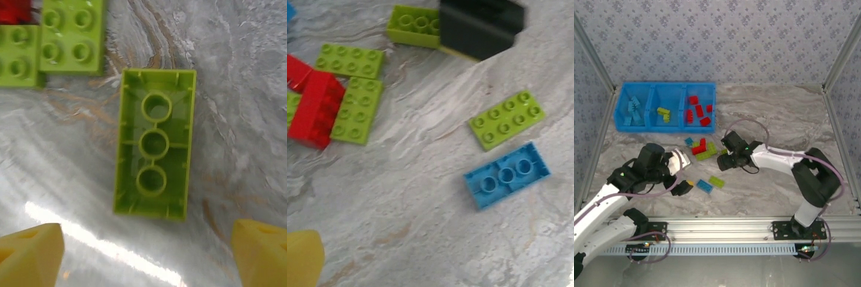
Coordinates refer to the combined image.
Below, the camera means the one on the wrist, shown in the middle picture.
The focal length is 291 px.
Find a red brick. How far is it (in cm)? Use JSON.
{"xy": [316, 108], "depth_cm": 24.4}
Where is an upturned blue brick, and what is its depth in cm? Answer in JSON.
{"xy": [507, 175], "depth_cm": 23.8}
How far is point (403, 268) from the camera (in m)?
0.232
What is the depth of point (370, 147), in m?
0.265
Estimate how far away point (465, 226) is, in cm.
24.1
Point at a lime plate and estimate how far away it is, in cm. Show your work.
Pixel: (507, 119)
Edge pixels: (476, 137), (536, 101)
Size in the image = sqrt((536 - 476)^2 + (137 - 101)^2) = 70 px
Actual size ≈ 6.5 cm
Distance = focal length * actual size / size in the image = 291 * 6.5 / 70 = 27.0 cm
